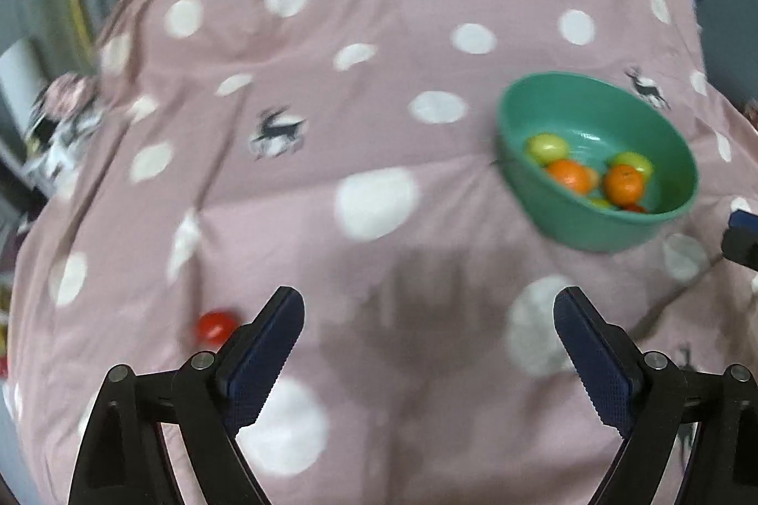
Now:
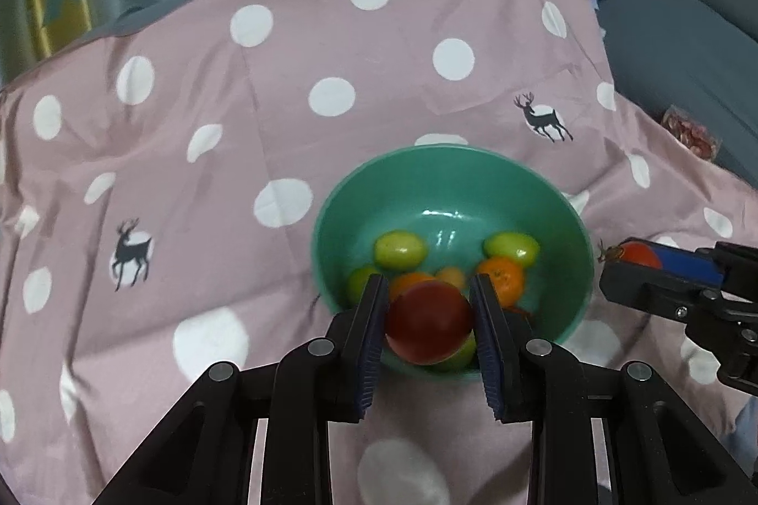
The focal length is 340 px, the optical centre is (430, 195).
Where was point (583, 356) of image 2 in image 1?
[682, 260]
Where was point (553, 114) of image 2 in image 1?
[655, 87]
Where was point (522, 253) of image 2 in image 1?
[641, 169]
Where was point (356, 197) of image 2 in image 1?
[520, 99]
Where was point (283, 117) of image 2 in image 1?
[430, 48]
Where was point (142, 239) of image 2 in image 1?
[293, 121]
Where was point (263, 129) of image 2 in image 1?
[413, 54]
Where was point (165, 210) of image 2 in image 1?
[318, 102]
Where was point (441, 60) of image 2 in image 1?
[565, 26]
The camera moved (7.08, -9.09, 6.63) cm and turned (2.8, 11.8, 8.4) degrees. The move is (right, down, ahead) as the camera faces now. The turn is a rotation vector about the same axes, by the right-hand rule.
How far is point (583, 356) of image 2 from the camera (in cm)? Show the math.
Same point in image 1: (682, 260)
Lens distortion: too large to triangulate
Depth ≈ 24.4 cm
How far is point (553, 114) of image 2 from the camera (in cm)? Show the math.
Same point in image 1: (655, 87)
Lens distortion: too large to triangulate
Depth ≈ 51.9 cm
